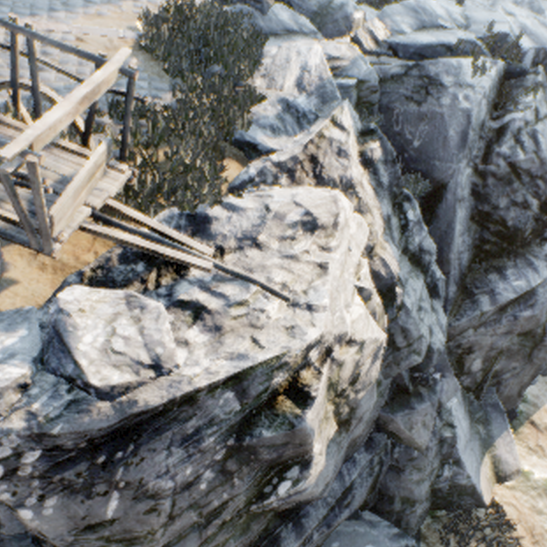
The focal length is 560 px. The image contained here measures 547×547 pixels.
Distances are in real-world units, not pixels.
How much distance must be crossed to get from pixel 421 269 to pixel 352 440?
2.91 m

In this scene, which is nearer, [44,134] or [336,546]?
[44,134]

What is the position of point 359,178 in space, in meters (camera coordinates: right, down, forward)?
(1.13, -1.17, 7.45)

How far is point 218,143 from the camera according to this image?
764cm

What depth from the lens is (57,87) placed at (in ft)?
26.4

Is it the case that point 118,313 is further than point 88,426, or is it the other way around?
point 118,313

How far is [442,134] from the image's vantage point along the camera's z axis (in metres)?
9.74

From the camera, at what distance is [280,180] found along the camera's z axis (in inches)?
270

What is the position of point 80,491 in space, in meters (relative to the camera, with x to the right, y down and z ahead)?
(-1.58, 1.81, 4.48)

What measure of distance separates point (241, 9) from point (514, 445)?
36.1 feet

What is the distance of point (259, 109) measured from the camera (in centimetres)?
815

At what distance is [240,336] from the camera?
4.92 m

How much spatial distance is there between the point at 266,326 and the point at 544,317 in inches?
369

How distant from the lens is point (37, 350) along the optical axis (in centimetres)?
452

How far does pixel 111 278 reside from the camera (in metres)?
5.25

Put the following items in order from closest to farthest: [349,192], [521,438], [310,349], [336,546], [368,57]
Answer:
[310,349] → [349,192] → [336,546] → [368,57] → [521,438]

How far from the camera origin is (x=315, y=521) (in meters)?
8.19

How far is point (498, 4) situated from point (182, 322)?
457 inches

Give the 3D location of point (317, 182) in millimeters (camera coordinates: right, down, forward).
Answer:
(552, -1057, 7058)

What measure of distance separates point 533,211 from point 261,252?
8.60 m

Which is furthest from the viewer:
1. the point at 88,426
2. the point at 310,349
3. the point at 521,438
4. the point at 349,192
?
the point at 521,438

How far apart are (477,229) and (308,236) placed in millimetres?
6652

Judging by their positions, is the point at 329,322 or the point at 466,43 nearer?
the point at 329,322
